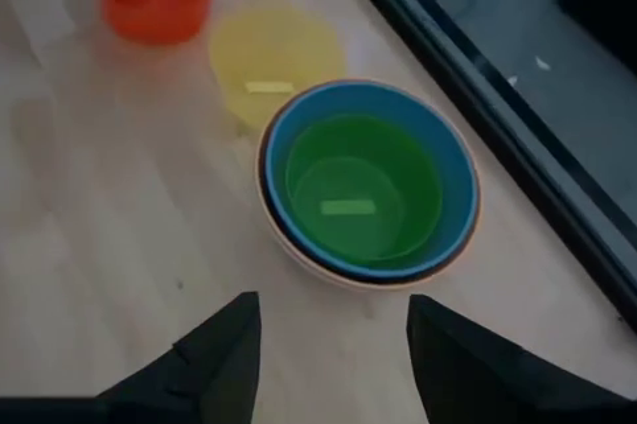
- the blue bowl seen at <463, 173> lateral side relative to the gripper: right
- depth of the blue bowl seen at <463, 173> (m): 0.310
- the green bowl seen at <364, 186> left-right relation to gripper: right
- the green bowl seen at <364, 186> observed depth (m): 0.362
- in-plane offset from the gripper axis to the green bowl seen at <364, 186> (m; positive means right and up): (0.054, -0.030)
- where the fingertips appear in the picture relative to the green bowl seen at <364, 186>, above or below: below
